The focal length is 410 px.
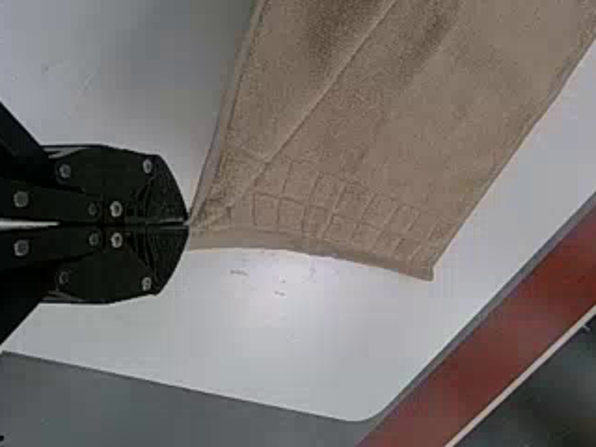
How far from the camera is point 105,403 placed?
1.49 m

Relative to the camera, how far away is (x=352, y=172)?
1.102ft

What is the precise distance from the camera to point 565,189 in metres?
0.44

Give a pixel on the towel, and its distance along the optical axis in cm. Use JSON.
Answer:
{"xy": [332, 140], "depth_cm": 31.6}

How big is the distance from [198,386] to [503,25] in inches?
16.78

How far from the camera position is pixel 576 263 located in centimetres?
206.2

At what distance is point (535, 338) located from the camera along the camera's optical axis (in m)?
2.35

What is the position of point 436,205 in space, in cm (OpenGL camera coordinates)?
(13.5, 1.7, -38.6)

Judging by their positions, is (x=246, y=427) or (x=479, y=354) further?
(x=479, y=354)

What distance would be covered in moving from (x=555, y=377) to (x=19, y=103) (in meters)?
3.45

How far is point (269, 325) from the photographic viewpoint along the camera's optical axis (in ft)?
1.30

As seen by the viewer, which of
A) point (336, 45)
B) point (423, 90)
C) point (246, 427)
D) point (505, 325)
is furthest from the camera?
point (505, 325)

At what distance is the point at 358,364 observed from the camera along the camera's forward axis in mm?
476

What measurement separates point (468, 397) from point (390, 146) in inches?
103.41

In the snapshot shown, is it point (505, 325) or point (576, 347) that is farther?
point (576, 347)

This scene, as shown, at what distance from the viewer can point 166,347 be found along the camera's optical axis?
1.211 feet

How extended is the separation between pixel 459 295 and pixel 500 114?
22.0cm

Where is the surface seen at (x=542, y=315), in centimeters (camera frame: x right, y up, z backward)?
(141.2, -53.2, -223.6)
